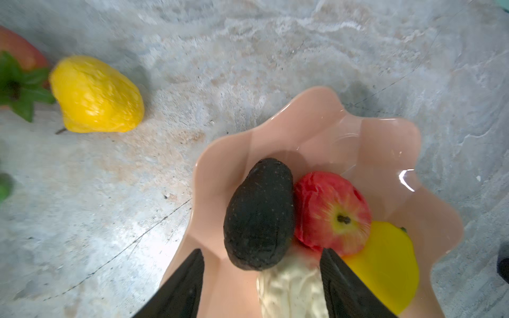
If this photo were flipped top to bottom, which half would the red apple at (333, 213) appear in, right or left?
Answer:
Right
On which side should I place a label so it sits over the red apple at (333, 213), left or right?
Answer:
Right
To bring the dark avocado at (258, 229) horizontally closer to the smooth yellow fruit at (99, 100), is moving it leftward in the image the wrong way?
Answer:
No
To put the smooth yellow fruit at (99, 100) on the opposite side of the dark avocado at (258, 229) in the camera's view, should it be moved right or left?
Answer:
Right
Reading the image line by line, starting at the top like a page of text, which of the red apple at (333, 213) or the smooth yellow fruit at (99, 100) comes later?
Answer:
The red apple
